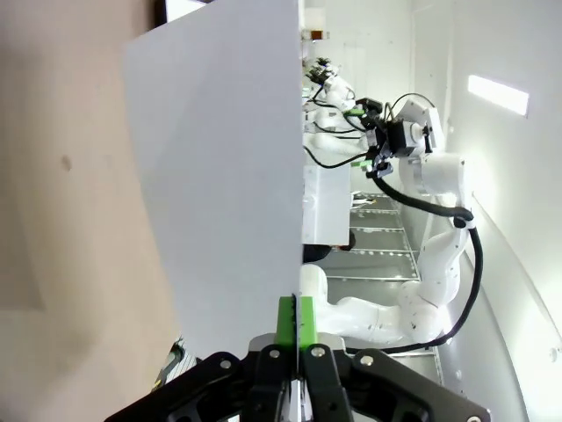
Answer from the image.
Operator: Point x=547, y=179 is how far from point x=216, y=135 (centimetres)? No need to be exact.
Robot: A string stretched from point x=216, y=135 to point x=547, y=179 would measure 253cm.
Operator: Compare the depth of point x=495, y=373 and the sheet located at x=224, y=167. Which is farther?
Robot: Between the sheet located at x=224, y=167 and point x=495, y=373, the one that lies farther from the camera is point x=495, y=373.
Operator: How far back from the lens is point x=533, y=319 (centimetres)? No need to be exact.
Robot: From the lens, point x=533, y=319 is about 181cm away.
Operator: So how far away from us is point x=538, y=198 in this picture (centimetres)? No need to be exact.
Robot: From where the picture was taken, point x=538, y=198 is about 184cm away.
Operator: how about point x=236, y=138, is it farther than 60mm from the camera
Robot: Yes.
